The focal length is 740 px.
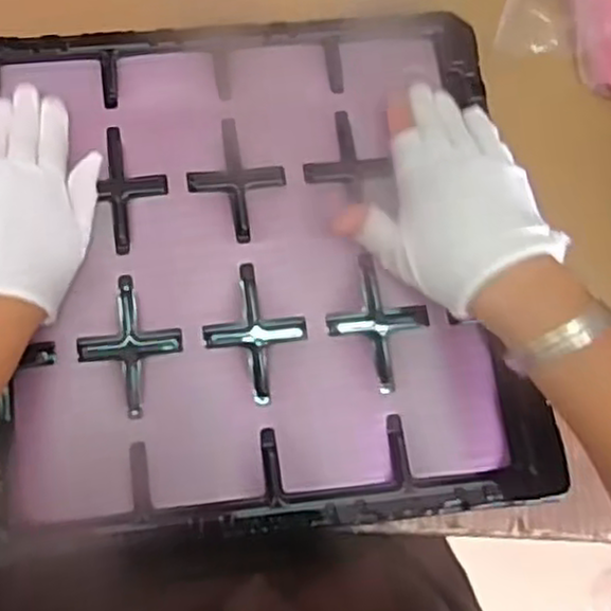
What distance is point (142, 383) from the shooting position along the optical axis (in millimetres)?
481

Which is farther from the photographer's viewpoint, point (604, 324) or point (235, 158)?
point (235, 158)

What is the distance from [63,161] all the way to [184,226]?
0.09 metres

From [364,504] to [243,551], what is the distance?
0.08m

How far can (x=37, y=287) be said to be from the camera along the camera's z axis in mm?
434

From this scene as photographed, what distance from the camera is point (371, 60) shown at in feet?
1.74

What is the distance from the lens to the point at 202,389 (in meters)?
0.49

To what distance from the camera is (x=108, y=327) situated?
48.0cm

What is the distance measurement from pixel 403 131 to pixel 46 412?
301 millimetres

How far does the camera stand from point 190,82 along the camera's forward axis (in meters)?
0.51

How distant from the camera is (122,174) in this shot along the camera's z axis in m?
0.49

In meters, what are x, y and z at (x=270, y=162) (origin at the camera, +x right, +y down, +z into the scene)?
(-0.025, -0.102, 0.513)

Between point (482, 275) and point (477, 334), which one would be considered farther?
point (477, 334)

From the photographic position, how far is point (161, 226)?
492 mm

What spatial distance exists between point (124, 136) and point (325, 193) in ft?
0.48

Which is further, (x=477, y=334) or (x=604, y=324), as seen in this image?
(x=477, y=334)

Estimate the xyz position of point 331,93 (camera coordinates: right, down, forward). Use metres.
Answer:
(0.019, -0.155, 0.530)

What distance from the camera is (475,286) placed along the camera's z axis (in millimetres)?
463

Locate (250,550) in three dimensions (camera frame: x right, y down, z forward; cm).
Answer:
(-3.6, 14.0, 47.2)

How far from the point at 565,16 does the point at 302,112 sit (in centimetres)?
22.1

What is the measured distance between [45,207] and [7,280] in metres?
0.05
